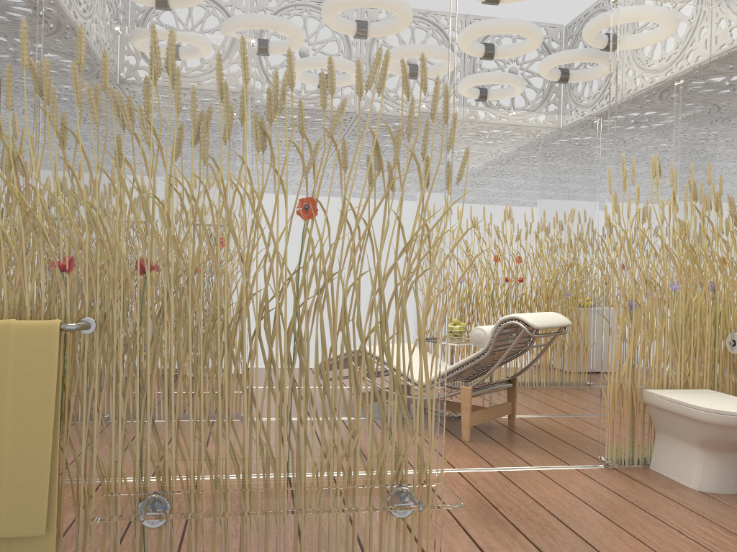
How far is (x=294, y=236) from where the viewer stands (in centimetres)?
191

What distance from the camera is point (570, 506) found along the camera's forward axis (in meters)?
2.87

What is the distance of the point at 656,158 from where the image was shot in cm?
351

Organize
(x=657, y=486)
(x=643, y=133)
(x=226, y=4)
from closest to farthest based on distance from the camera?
(x=226, y=4)
(x=657, y=486)
(x=643, y=133)

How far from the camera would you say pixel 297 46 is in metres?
1.91

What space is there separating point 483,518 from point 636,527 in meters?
0.63

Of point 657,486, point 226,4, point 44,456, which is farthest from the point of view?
point 657,486

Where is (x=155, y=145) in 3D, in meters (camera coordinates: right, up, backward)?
(-0.62, 0.38, -1.84)

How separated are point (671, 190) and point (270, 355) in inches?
104

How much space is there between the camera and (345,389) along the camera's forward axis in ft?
6.38

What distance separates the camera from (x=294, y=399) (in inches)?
75.4

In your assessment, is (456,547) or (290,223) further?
(456,547)

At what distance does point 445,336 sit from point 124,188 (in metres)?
1.05

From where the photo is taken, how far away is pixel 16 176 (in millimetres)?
1776

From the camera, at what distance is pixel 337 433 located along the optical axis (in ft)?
6.36

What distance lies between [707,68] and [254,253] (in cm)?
299

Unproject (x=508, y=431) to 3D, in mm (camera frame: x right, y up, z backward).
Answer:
(934, -1039, -4257)

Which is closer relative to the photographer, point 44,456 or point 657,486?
point 44,456

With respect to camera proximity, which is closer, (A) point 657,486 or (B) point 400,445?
(B) point 400,445

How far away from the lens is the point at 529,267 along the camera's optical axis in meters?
6.04

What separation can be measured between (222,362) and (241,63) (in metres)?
0.88

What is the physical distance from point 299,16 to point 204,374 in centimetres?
111

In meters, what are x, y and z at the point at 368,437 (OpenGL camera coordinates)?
(0.00, -0.50, -1.96)
